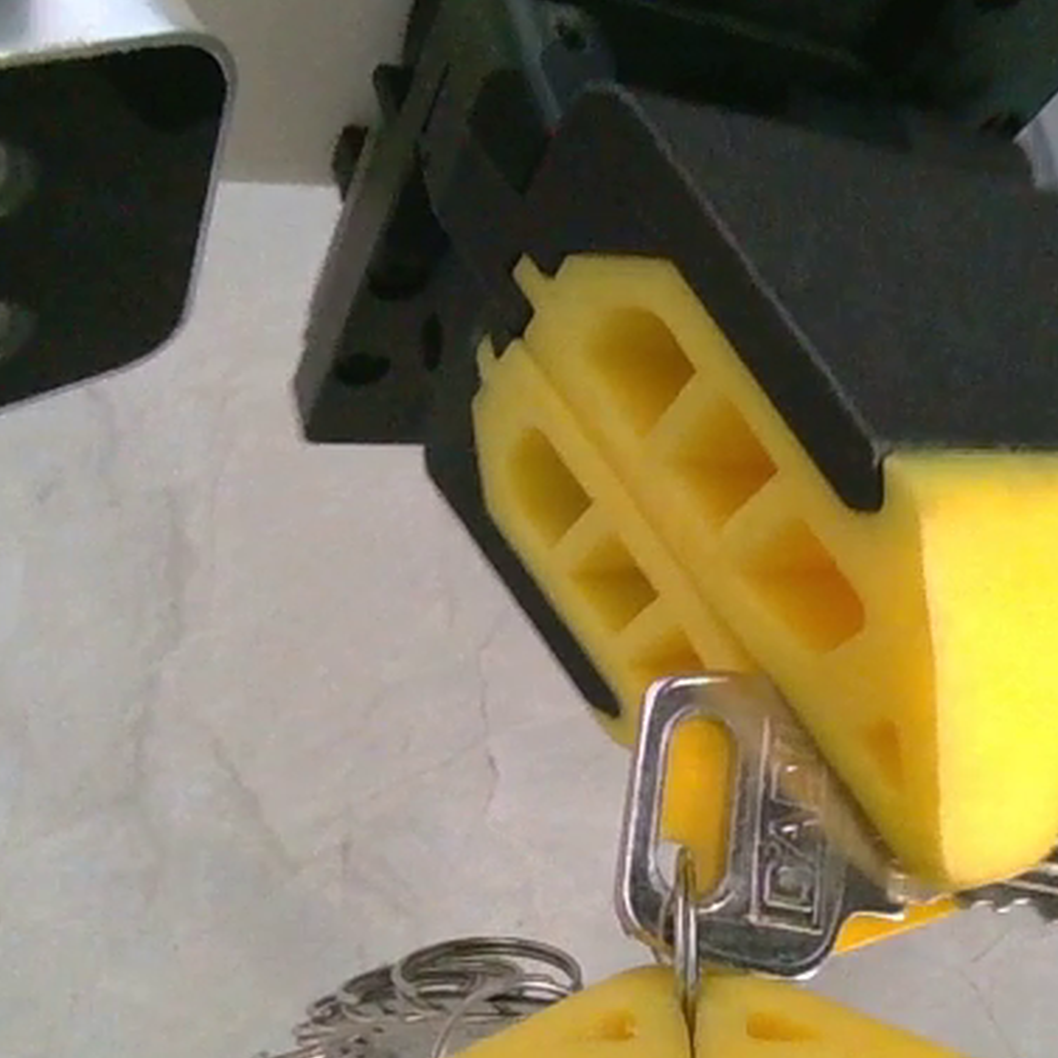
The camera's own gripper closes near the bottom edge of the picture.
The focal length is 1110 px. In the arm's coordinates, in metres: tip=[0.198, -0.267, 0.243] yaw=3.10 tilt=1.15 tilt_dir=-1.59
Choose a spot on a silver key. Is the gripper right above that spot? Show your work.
Silver key: at (742, 848)
Going straight down, the gripper lands: below the picture
Offset right in the picture ≈ 0.004 m
Offset up in the picture ≈ 0.012 m
Picture right, in the arm's axes = (cos(yaw), sin(yaw)) = (cos(3.10), sin(3.10)) = (-0.999, 0.042)
Picture up, in the arm's axes = (-sin(yaw), cos(yaw)) = (-0.042, -0.999)
Move = offset right × picture right + offset up × picture up = 0.004 × (-0.999, 0.042) + 0.012 × (-0.042, -0.999) = (-0.005, -0.012) m
Goal = tip + move = (0.198, -0.267) + (-0.005, -0.012) = (0.193, -0.279) m
Distance to move = √((-0.005)² + (-0.012)²) = 0.013 m
Lined up (within 0.02 m)? 0.013 < 0.02, so yes
